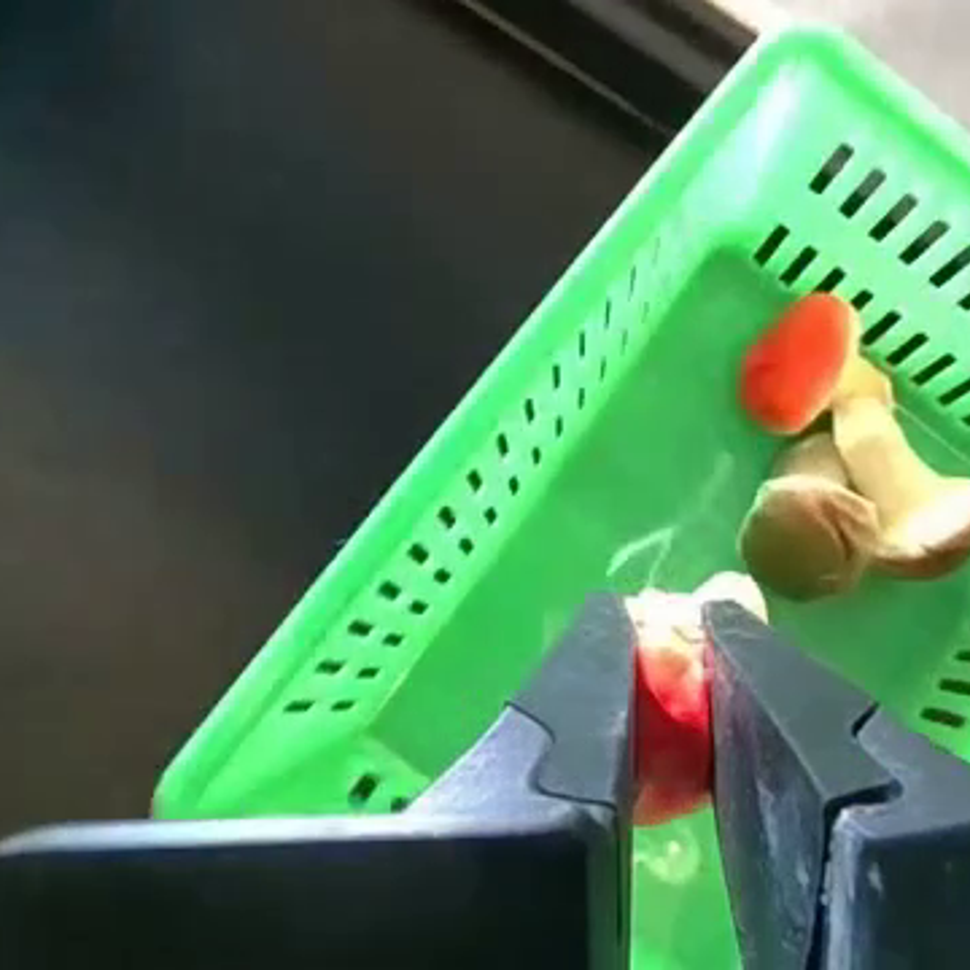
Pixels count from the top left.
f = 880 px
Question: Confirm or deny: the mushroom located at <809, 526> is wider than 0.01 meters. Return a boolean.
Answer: True

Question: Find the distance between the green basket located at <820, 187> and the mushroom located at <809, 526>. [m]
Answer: 0.065 meters

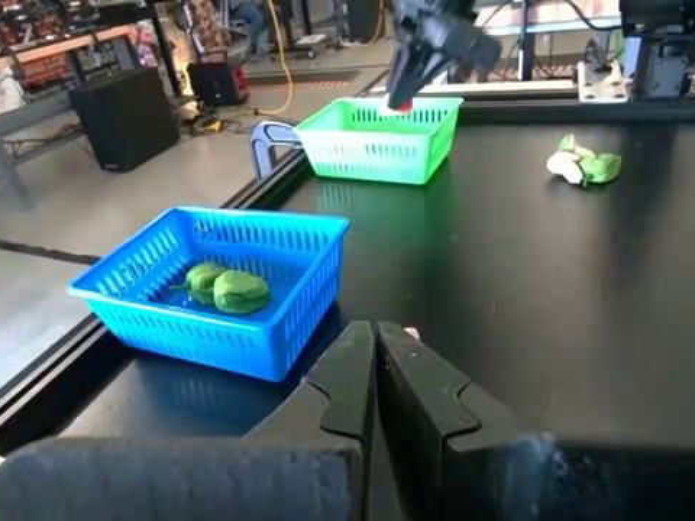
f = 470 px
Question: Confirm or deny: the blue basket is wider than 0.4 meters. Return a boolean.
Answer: False

